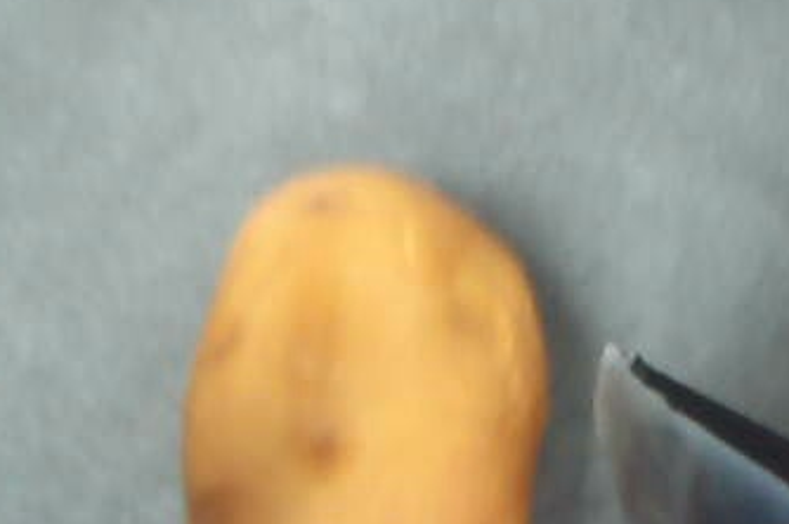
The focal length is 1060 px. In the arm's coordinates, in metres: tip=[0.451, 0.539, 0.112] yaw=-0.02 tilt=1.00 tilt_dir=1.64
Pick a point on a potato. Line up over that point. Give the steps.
Potato: at (367, 397)
Going straight down, the gripper lands at: (278, 469)
Gap right in the image ≈ 0.014 m
Gap up in the image ≈ 0.009 m
Image right, in the arm's axes = (cos(yaw), sin(yaw)) = (cos(-0.02), sin(-0.02)) = (1.000, -0.020)
Image up, in the arm's axes = (-sin(yaw), cos(yaw)) = (0.020, 1.000)
Move = gap right × image right + gap up × image up = 0.014 × (1.000, -0.020) + 0.009 × (0.020, 1.000) = (0.014, 0.009) m
Target = tip + move = (0.451, 0.539) + (0.014, 0.009) = (0.465, 0.548) m
Length of the move = √(0.014² + 0.009²) = 0.017 m
Already lined up (within 0.02 m)? 0.017 < 0.02, so yes
